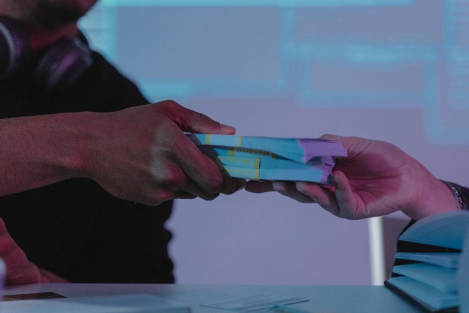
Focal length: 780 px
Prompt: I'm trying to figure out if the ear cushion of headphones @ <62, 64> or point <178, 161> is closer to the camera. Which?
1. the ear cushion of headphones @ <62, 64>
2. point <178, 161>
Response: 2

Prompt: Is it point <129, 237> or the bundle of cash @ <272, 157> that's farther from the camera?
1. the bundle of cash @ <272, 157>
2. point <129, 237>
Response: 2

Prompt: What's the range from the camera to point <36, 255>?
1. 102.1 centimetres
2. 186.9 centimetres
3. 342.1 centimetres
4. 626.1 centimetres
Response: 1

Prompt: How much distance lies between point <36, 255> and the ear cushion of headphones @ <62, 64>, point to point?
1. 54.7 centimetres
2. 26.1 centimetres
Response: 2

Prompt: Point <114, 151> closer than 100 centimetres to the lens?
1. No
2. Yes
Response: 2

